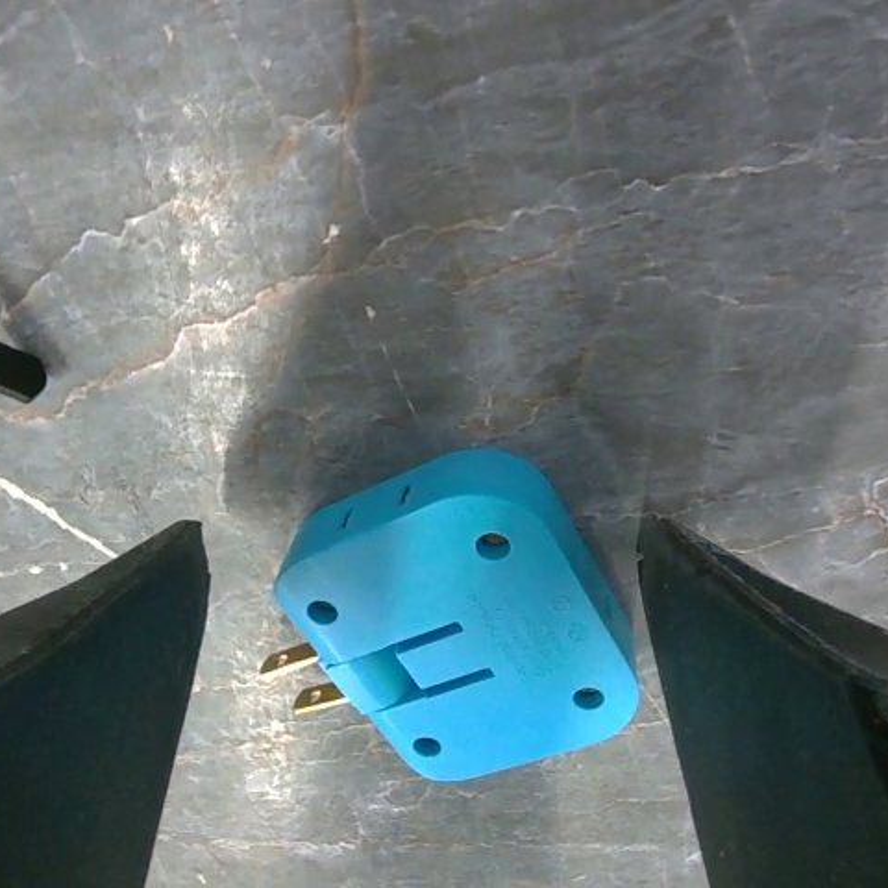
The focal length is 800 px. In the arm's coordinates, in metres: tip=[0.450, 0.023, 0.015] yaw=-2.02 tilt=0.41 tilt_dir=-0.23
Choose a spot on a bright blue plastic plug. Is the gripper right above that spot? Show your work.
Bright blue plastic plug: at (444, 592)
Where the gripper would land: (424, 536)
Offset right in the image ≈ 0.005 m
Offset up in the image ≈ -0.005 m
Image right, in the arm's axes = (cos(yaw), sin(yaw)) = (cos(-2.02), sin(-2.02)) = (-0.434, -0.901)
Image up, in the arm's axes = (-sin(yaw), cos(yaw)) = (0.901, -0.434)
Move = offset right × image right + offset up × image up = 0.005 × (-0.434, -0.901) + (-0.005) × (0.901, -0.434) = (-0.007, -0.002) m
New position = tip + move = (0.450, 0.023) + (-0.007, -0.002) = (0.443, 0.021) m
Length of the move = √((-0.007)² + (-0.002)²) = 0.007 m
Lined up (within 0.02 m)? 0.007 < 0.02, so yes
